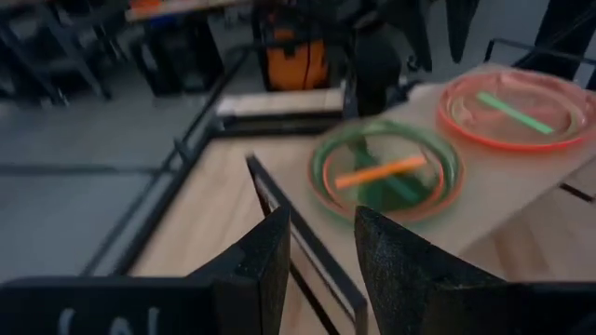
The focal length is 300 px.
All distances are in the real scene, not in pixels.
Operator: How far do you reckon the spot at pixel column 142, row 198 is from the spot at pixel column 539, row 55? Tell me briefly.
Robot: Straight line: 6.9 feet.
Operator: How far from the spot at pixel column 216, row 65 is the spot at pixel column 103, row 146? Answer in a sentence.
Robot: It comes to 4.5 feet.
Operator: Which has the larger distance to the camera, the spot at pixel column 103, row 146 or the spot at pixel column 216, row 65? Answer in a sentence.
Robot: I think the spot at pixel column 216, row 65.
